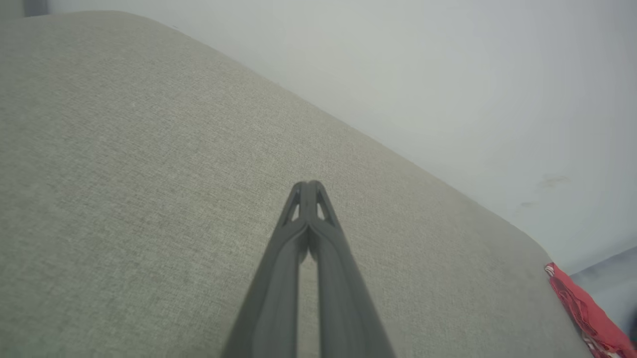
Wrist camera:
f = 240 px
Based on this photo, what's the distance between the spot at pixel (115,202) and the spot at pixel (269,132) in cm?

Approximately 17.9 cm

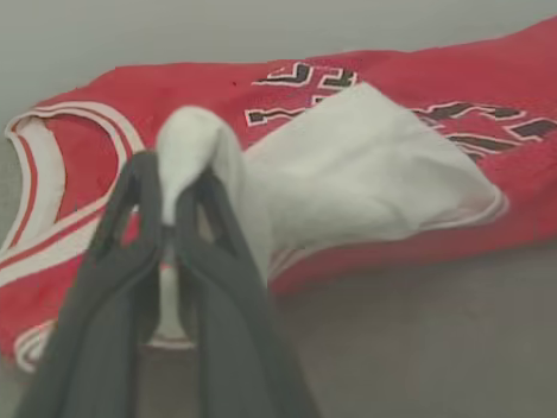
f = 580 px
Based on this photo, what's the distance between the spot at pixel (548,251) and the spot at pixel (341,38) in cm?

Approximately 33.0 cm

